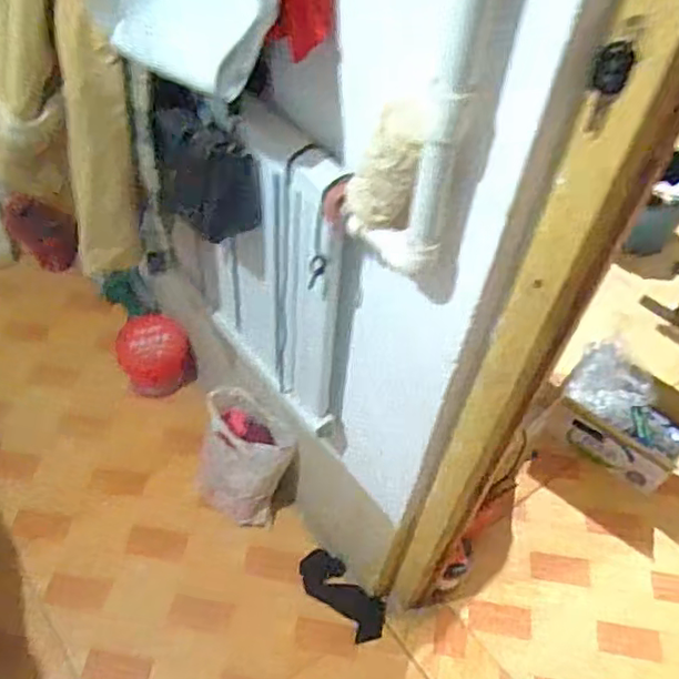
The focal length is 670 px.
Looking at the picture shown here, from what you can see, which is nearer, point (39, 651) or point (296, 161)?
point (296, 161)

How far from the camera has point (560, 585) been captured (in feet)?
5.461

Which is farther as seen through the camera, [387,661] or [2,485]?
[2,485]

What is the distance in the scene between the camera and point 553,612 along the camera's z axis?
5.377 ft

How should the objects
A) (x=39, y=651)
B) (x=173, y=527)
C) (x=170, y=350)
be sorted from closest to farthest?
(x=39, y=651), (x=173, y=527), (x=170, y=350)

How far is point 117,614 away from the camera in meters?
1.516

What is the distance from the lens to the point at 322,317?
3.326 feet

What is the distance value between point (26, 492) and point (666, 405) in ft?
5.545

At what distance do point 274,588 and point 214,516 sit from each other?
234 mm

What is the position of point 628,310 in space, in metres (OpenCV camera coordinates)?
(1.005, -0.100, 2.410)

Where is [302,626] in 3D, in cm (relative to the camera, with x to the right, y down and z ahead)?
(-8.9, 68.2, 156.9)

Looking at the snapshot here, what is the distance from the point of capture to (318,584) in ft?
5.288

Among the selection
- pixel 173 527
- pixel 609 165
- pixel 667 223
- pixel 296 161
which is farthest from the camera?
pixel 667 223

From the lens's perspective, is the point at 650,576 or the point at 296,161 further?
the point at 650,576

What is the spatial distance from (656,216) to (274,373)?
5.711 ft

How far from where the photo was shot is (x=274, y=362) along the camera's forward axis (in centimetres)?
122.8

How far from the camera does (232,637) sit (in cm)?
153.1

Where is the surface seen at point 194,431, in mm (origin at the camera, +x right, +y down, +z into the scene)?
(-395, 250, 1810)

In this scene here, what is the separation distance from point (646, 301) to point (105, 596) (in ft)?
6.520

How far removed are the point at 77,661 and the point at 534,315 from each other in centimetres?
128.3

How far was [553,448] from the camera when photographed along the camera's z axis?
191.0 cm

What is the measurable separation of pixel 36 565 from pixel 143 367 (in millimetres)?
577

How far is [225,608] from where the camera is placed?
1.568m
